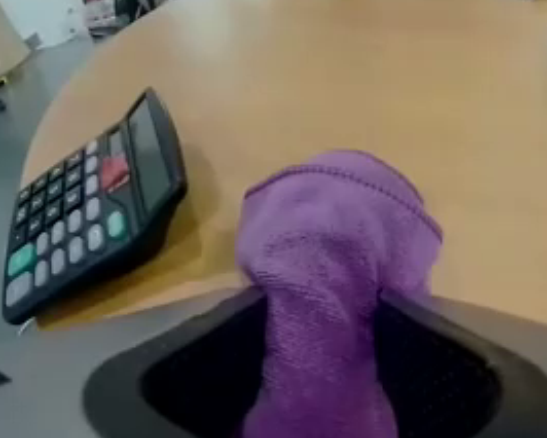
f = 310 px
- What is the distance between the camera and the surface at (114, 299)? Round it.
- 0.17 m
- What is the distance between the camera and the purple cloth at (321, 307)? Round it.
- 0.11 m
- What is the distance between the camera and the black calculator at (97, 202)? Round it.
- 0.18 m
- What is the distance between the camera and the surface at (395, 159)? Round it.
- 0.19 m
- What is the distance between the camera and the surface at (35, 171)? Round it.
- 0.25 m
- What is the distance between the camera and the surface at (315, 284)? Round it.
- 0.11 m
